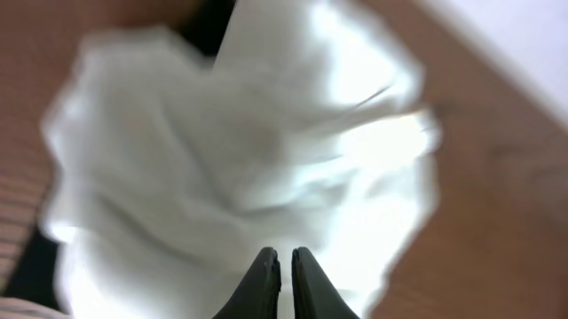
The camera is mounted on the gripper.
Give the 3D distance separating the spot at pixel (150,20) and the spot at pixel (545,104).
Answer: 48.0cm
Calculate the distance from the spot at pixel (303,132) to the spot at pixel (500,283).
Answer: 34.1cm
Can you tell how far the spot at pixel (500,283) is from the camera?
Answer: 36.3cm
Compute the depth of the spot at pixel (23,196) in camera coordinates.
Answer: 16.3cm
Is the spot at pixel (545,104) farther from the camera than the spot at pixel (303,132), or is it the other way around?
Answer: the spot at pixel (545,104)
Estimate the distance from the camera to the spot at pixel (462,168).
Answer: 32.1cm
